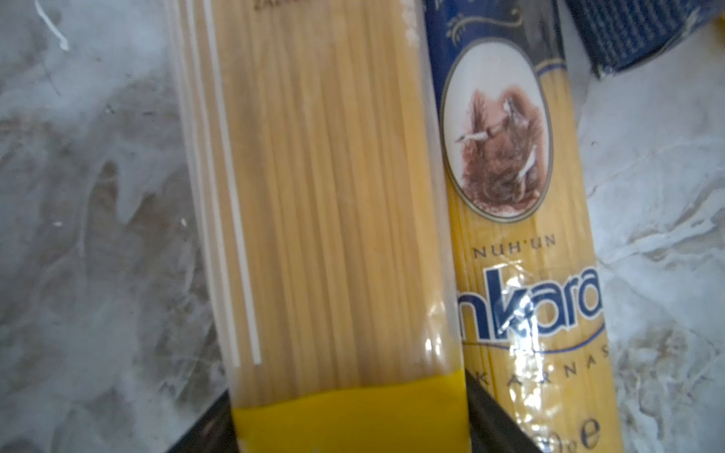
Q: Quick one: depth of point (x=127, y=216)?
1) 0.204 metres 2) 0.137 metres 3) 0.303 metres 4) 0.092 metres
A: 4) 0.092 metres
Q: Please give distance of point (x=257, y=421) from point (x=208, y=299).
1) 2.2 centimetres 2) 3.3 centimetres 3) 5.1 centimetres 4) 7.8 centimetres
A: 3) 5.1 centimetres
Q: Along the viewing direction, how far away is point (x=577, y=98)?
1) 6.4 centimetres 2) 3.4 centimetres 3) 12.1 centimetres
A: 3) 12.1 centimetres
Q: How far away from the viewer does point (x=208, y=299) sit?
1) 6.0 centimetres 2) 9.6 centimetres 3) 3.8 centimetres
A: 2) 9.6 centimetres
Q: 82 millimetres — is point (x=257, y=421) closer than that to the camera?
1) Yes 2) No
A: 1) Yes
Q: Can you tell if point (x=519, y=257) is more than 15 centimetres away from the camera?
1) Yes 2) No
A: 2) No
